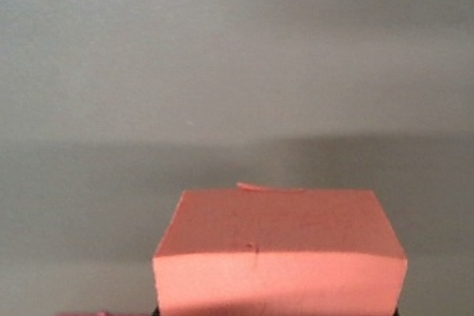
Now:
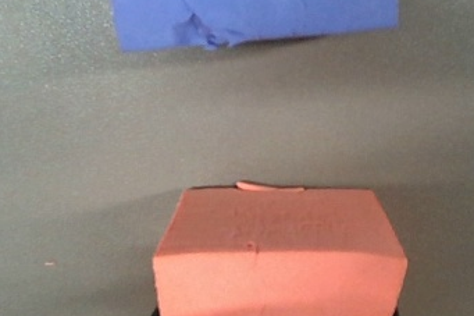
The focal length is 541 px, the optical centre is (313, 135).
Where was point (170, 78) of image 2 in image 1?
[53, 0]
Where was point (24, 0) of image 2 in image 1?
out of view
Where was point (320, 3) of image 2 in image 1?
out of view
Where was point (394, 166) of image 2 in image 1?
[222, 87]
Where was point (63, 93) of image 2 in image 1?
out of view
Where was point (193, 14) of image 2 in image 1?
out of view
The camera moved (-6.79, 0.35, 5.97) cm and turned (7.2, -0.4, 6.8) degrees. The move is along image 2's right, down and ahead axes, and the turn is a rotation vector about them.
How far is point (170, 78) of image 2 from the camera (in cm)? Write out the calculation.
In image 1: (53, 0)
Lens distortion: small
Without the rotation = (53, 0) rotated by (-7.2, 0.4, -6.8) degrees = (53, 101)
Shift in x = 53 - 170 = -117 px
Pixels from centre = 53 - 313 = -260 px
Depth = (focal length × move right - pixels from centre × move ahead) / shift = (541 × (-6.79) - (-260) × 5.97) / (-117) = (-3673.39 - (-1552.2)) / (-117) = -2121.19 / (-117) = 18.1 cm
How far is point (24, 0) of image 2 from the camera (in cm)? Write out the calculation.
In image 1: out of view, so can't triangulate
Estimated depth ≈ 16.8 cm
